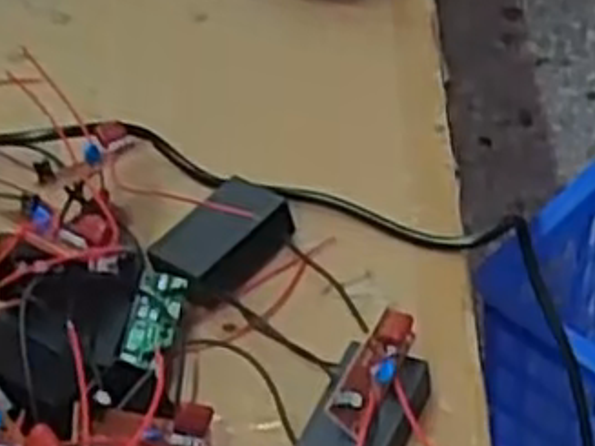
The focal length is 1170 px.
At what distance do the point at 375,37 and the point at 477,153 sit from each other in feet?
3.364

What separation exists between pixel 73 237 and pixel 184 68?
14.2 cm

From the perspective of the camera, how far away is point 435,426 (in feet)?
1.263

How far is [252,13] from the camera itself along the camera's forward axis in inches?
21.55

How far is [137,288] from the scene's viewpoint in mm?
421

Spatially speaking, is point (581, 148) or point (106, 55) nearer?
point (106, 55)

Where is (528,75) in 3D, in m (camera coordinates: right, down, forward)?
(0.312, -0.199, 1.578)

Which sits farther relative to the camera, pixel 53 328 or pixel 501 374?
pixel 501 374

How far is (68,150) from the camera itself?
1.543ft

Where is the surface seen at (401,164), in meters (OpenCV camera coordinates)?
(0.042, -0.023, 0.471)

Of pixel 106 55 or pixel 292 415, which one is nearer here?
pixel 292 415

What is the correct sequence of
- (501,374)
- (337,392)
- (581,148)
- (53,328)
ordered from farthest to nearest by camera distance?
(581,148) > (501,374) > (53,328) > (337,392)

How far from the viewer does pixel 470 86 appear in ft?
5.123

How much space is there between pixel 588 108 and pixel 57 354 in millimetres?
1251

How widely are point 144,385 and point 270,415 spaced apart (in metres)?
0.045

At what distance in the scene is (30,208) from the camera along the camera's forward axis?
1.391 feet

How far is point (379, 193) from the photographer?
0.457m

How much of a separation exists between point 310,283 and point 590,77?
1.233 metres

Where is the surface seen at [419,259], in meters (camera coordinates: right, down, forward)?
(0.045, 0.014, 0.434)

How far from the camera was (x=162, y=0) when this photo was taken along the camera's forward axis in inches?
21.99

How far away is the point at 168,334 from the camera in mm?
412

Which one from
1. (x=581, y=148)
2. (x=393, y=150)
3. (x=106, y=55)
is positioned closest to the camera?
(x=393, y=150)
